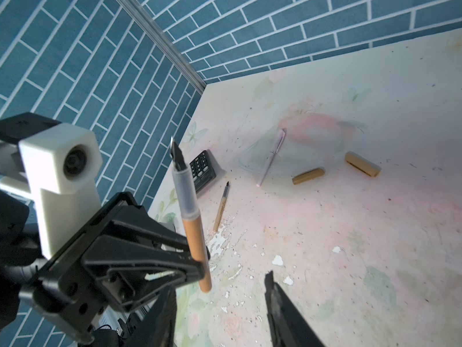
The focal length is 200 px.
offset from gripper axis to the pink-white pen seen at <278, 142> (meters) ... right 0.14, then down 0.04
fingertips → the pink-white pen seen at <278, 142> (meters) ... 0.41
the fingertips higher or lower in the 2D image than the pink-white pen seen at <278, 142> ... lower
